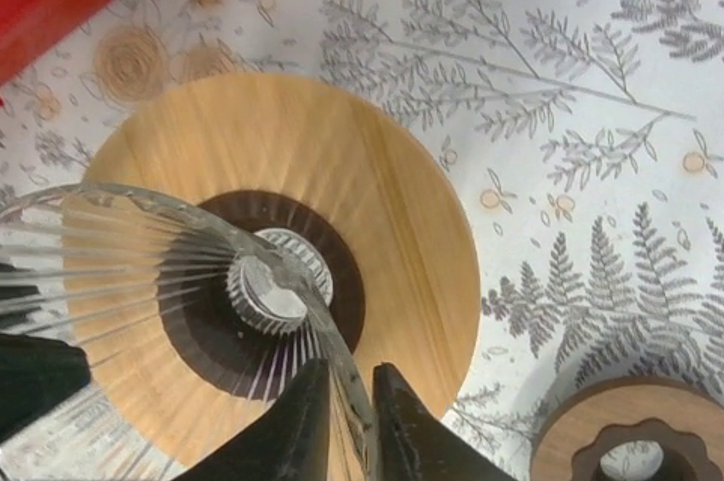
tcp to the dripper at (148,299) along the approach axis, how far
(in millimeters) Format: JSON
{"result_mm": 33}
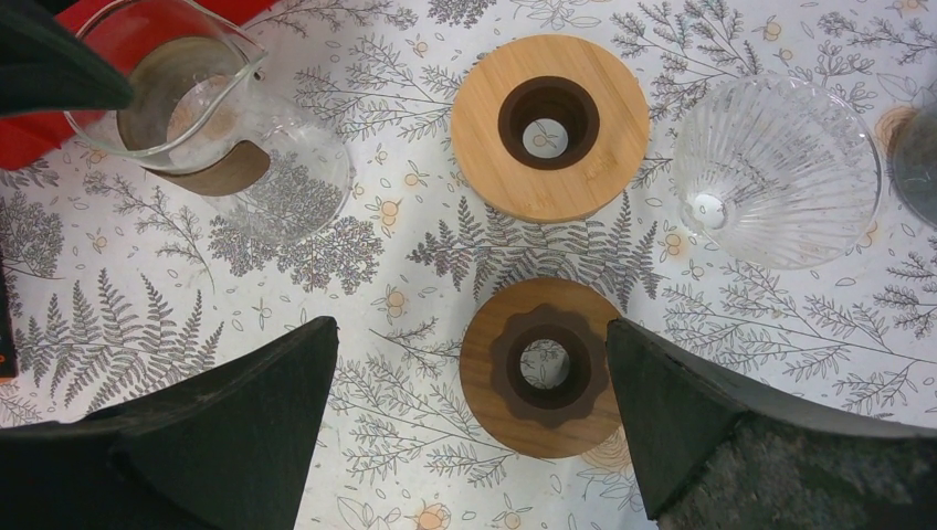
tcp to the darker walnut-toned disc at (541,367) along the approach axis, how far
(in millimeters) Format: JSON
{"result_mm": 60}
